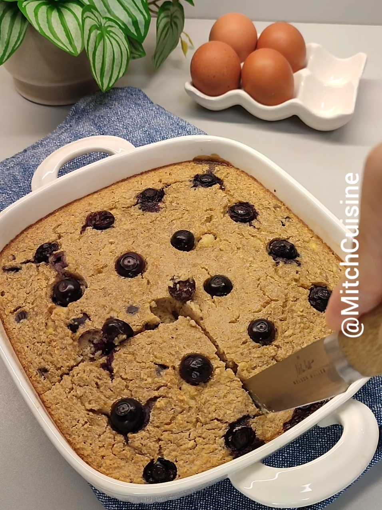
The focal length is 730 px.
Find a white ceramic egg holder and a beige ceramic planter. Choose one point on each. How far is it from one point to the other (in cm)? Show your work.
White ceramic egg holder: at (309, 95), depth ~ 64.6 cm
Beige ceramic planter: at (49, 72), depth ~ 61.4 cm
Offset in the image plane ~ 22.6 cm
Depth offset = 64.6 - 61.4 = 3.2 cm
Total distance = sqrt(offset in the image plane**2 + depth offset**2) = sqrt(22.6**2 + 3.2**2) = 22.8 cm
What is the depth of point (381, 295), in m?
0.341
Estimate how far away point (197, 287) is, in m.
0.461
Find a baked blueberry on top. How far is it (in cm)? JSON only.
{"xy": [241, 437], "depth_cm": 41.8}
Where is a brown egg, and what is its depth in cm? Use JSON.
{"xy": [268, 77], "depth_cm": 60.0}
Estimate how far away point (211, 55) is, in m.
0.615
